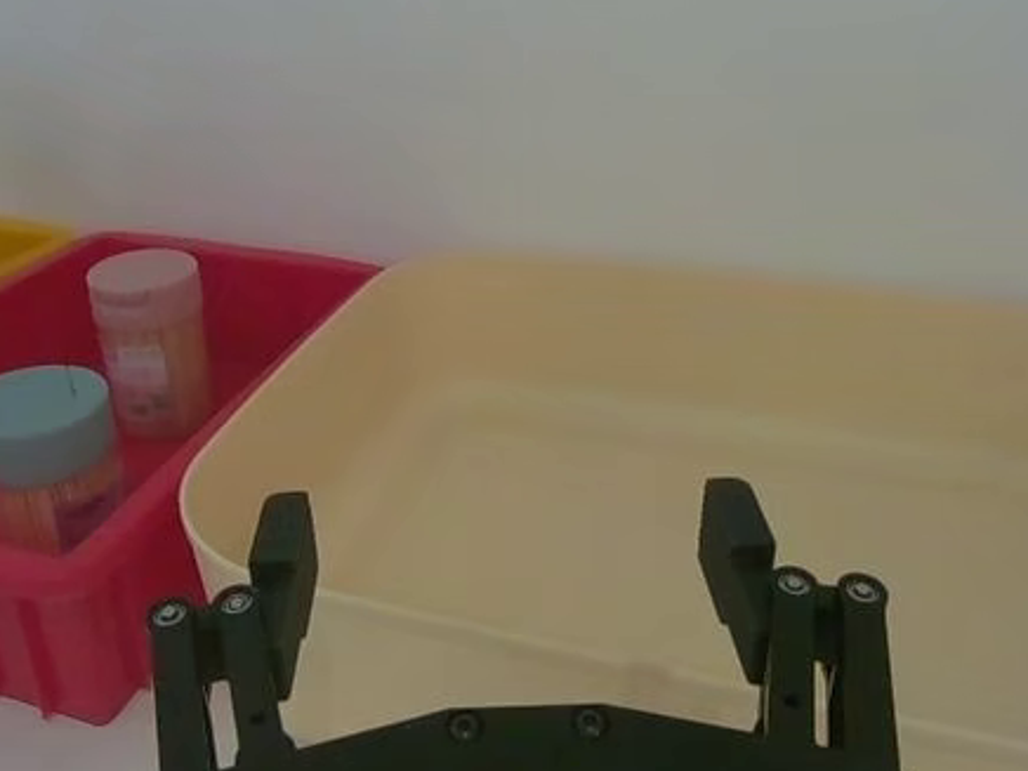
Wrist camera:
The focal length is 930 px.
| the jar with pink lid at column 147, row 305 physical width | 1.8 inches |
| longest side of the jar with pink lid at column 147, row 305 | 3.5 inches |
